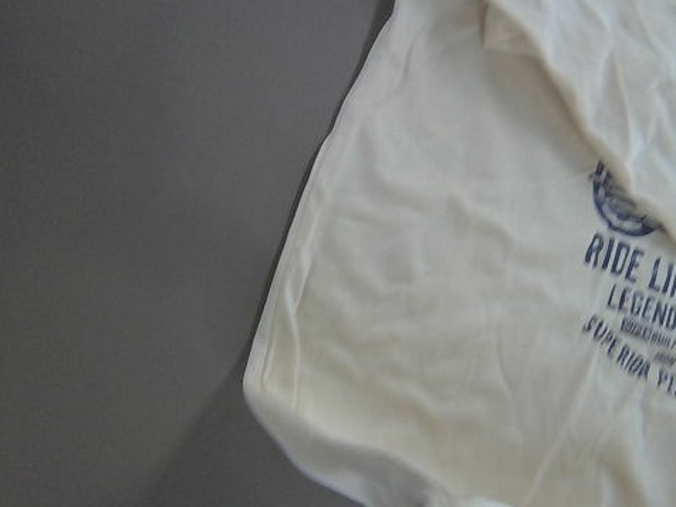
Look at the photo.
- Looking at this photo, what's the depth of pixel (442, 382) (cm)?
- 30.8 centimetres.
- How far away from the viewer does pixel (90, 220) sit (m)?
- 0.265 metres.
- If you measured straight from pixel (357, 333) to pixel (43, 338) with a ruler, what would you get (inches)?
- 4.9 inches.
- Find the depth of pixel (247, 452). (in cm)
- 28.3 centimetres.
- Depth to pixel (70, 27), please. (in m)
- 0.262 metres.
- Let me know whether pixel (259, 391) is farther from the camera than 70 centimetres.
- No.
